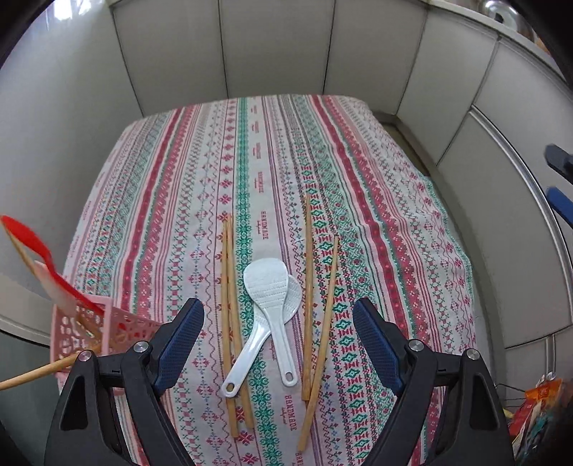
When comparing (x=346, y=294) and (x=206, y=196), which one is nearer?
(x=346, y=294)

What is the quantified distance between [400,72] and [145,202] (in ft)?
3.559

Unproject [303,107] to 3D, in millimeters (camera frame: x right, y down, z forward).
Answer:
(51, -290, 407)

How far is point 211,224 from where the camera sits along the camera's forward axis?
0.883ft

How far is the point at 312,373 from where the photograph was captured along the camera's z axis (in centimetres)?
18.8

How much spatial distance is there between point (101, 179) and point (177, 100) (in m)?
0.641

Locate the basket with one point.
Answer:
(90,333)

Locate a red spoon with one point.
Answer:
(32, 240)

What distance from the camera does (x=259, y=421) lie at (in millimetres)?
163

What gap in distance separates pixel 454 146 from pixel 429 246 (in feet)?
2.143

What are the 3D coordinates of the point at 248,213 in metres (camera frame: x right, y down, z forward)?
(-0.040, -0.037, 0.277)

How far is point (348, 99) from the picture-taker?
1.437ft

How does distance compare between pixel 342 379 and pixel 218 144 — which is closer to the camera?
pixel 342 379

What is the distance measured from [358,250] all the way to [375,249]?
2.3 centimetres

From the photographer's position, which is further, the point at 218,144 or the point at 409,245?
the point at 218,144

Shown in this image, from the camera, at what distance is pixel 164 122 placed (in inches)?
15.15

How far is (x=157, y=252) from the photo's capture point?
0.811 ft

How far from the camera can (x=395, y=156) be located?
0.343 m

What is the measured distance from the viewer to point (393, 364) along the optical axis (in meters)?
0.065
